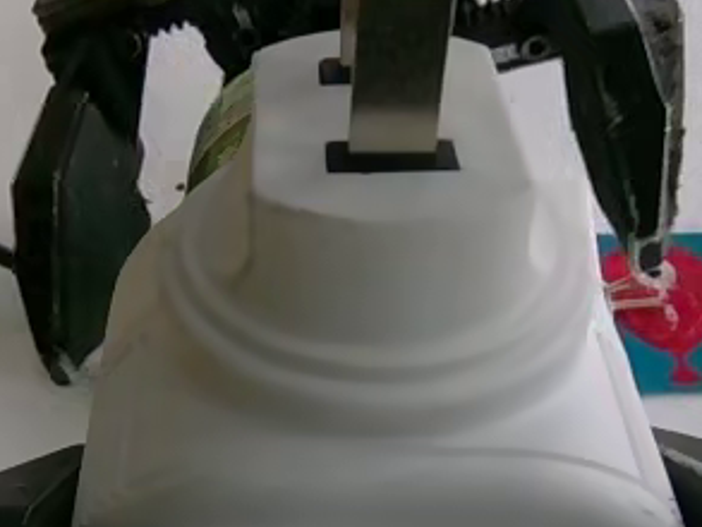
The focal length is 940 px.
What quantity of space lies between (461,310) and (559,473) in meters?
0.01

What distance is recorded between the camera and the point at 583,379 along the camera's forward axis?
81 mm

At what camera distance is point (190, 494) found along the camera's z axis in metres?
0.07

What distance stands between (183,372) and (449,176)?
27 millimetres

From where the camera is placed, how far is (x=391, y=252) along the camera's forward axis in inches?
2.83

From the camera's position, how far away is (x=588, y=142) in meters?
0.18

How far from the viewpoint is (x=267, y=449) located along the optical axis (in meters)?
0.07

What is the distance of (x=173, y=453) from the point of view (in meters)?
0.07

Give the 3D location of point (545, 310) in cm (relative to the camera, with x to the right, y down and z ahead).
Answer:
(1.6, 0.4, 7.9)

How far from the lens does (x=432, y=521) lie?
0.07 metres

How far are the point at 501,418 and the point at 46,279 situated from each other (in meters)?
0.11

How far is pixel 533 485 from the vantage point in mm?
73

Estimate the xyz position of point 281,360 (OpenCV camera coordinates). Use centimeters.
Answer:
(-0.6, 0.8, 7.4)

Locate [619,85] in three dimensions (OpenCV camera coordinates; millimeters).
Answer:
(44, -29, 163)

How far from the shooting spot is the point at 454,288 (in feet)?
0.24

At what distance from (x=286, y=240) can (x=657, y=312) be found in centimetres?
31.6

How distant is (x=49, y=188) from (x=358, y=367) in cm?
10.5

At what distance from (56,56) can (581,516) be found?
159 millimetres

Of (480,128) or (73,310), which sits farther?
(73,310)
